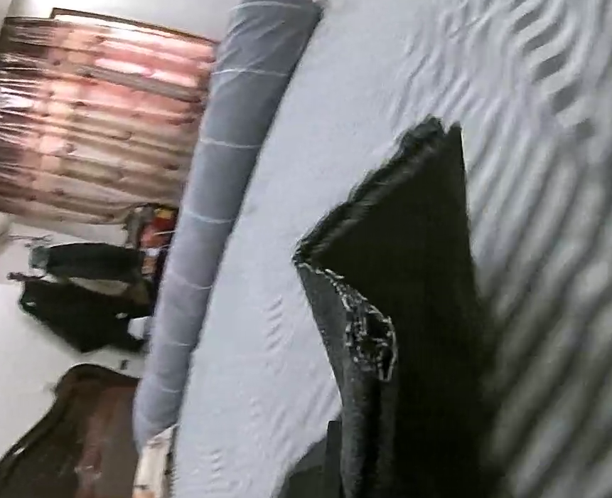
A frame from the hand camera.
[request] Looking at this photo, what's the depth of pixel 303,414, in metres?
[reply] 0.323
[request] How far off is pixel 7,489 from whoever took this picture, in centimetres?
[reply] 130.5
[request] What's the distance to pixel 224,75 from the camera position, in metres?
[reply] 1.031
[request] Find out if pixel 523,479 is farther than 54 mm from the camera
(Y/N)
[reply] Y.
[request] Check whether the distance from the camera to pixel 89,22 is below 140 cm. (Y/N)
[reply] N.
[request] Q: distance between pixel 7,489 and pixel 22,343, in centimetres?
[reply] 106.3
